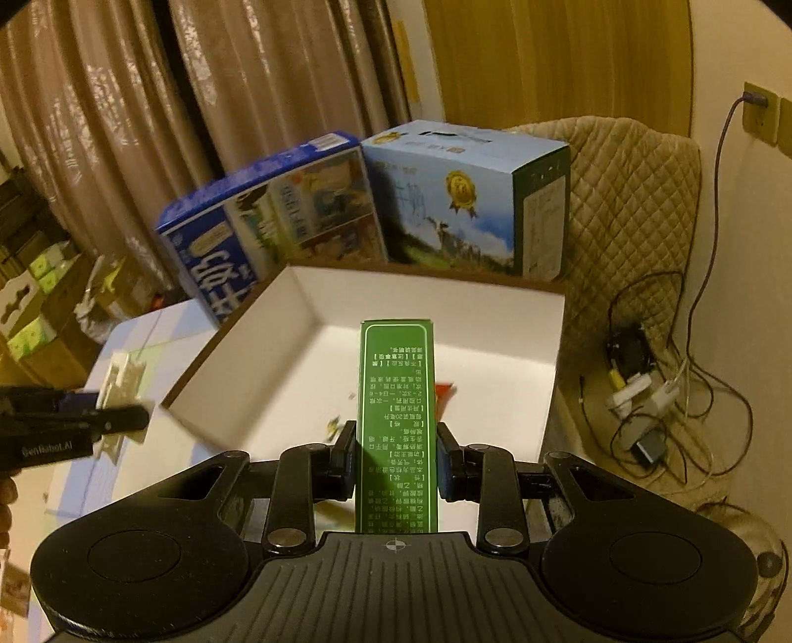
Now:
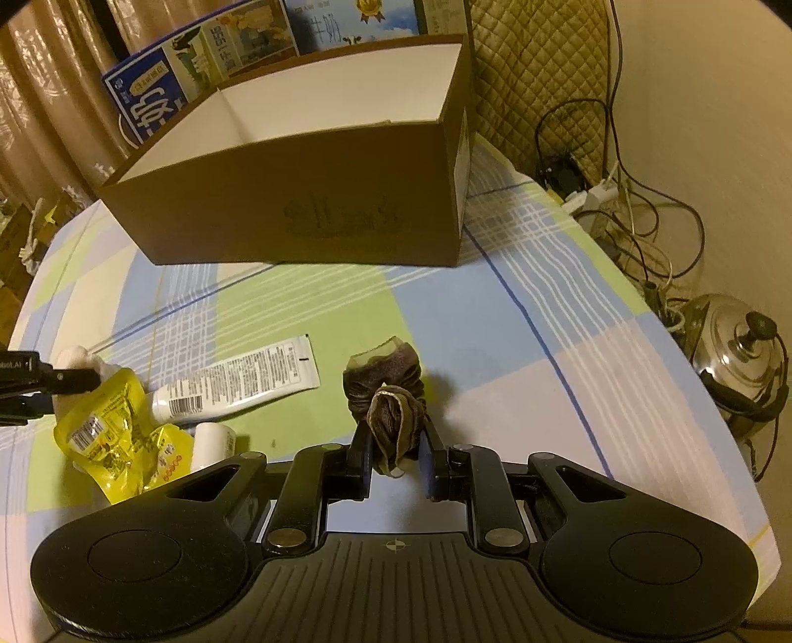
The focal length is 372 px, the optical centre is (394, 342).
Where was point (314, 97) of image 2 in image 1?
[391, 306]
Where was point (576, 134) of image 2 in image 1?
[650, 305]
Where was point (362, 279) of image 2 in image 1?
hidden
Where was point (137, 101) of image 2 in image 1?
[198, 262]
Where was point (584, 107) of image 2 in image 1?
[663, 279]
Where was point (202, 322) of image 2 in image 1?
hidden
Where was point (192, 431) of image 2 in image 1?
out of view
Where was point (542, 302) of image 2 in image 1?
hidden
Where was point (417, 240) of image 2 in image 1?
hidden
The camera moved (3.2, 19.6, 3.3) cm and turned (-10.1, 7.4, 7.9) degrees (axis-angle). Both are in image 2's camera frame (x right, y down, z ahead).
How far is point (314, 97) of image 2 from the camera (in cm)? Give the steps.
In image 1: (391, 306)
Lens distortion: too large to triangulate
Estimated depth ≈ 38.7 cm
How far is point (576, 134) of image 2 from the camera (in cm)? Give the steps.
In image 1: (650, 305)
Lens distortion: too large to triangulate
Estimated depth ≈ 65.7 cm
